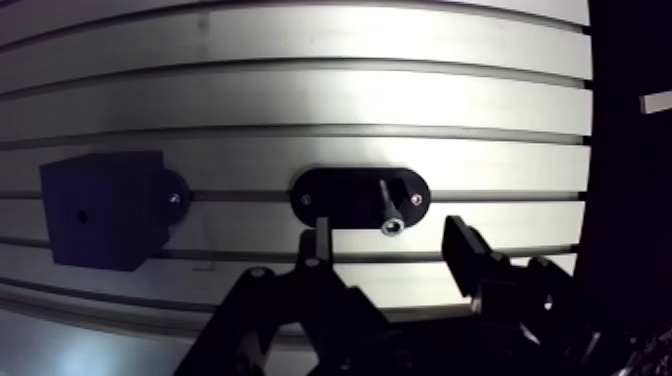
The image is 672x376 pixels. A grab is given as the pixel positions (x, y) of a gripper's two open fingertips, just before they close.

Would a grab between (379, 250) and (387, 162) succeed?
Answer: Yes

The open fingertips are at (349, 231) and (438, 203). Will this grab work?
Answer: Yes

